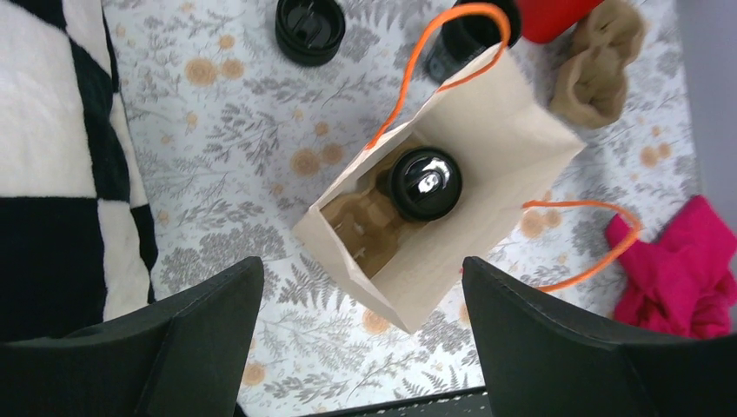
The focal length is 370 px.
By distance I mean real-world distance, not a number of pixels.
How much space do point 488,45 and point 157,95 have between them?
0.447 meters

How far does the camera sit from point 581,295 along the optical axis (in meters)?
0.606

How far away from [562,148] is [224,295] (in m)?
0.294

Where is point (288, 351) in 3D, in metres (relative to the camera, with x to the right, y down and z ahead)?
(-0.107, 0.182, 0.489)

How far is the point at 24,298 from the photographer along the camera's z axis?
0.264m

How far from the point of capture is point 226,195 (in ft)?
1.604

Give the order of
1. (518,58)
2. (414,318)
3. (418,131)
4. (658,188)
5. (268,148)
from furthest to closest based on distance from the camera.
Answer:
(658,188)
(518,58)
(268,148)
(418,131)
(414,318)

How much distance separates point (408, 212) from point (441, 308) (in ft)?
0.618

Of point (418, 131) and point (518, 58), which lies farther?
point (518, 58)

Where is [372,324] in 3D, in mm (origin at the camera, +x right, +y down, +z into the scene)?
(3, 155, 519)

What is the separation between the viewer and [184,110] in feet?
1.596

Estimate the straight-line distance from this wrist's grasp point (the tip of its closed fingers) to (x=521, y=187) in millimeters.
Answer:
226

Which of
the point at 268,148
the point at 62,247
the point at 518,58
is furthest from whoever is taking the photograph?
the point at 518,58

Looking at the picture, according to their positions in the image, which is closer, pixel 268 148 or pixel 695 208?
pixel 268 148

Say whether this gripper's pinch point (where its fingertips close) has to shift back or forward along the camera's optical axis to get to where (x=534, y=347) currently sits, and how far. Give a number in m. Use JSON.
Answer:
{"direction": "back", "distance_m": 0.063}

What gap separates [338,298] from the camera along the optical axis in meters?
0.511

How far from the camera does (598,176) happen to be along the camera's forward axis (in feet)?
2.091

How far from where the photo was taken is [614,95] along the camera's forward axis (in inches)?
22.83

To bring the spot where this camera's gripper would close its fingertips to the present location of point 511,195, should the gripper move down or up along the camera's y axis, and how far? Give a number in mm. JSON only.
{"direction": "up", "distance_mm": 34}

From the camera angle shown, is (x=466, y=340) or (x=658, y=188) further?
(x=658, y=188)

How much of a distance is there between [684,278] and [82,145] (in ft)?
2.742

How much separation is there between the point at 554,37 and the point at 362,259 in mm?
496

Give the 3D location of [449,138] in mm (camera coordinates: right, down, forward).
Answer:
(90, -84, 423)

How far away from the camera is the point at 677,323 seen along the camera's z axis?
584mm

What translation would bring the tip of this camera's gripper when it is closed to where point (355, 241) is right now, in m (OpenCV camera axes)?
(-0.017, 0.021, 0.353)

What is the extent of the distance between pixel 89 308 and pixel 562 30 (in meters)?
0.735

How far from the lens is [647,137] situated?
672 mm
